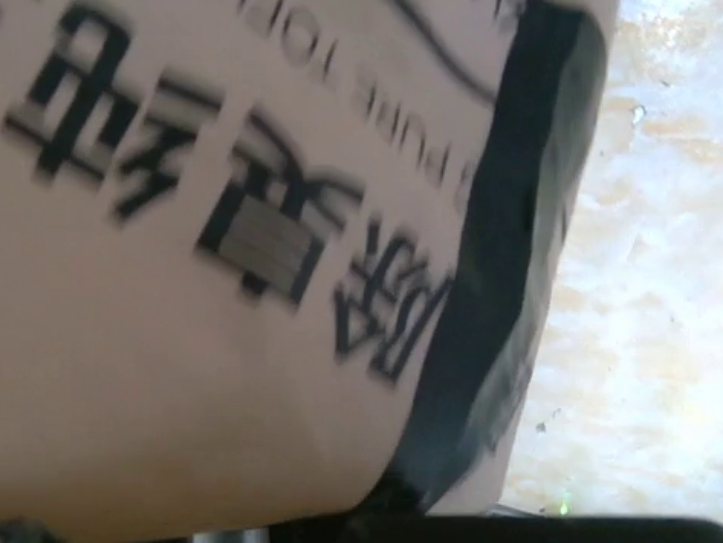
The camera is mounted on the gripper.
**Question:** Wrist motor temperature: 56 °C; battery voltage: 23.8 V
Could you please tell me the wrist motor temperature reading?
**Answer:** 56 °C

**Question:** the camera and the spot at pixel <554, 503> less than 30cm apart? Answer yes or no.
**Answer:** No.

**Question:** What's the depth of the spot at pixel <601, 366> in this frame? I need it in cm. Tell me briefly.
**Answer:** 27.5cm or so.

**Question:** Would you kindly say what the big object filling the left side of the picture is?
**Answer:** It is a tan package with a dark strip along its edge.

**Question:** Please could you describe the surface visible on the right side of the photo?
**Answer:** A pale, mottled, marble-like surface

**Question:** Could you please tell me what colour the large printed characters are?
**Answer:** Black

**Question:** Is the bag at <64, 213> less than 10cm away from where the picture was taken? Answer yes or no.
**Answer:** Yes.

